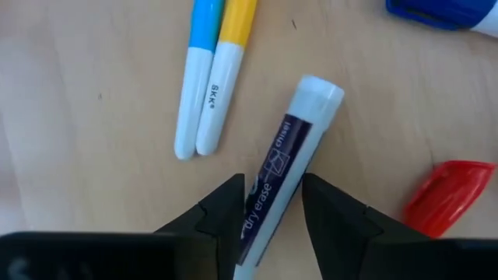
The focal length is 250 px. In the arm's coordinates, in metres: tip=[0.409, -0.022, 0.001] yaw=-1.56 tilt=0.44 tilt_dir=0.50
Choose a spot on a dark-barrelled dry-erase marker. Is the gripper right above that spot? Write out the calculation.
Dark-barrelled dry-erase marker: pixel (284, 167)
Spot straight below the gripper: (274, 185)
Offset right in the image ≈ 0.006 m
Offset up in the image ≈ 0.009 m
Image right, in the arm's axes = (cos(yaw), sin(yaw)) = (cos(-1.56), sin(-1.56)) = (0.011, -1.000)
Image up, in the arm's axes = (-sin(yaw), cos(yaw)) = (1.000, 0.011)
Move = offset right × image right + offset up × image up = 0.006 × (0.011, -1.000) + 0.009 × (1.000, 0.011) = (0.009, -0.006) m
New position = tip + move = (0.409, -0.022) + (0.009, -0.006) = (0.418, -0.028) m
Distance to move = √(0.009² + (-0.006)²) = 0.011 m
Lined up (within 0.02 m)? 0.011 < 0.02, so yes
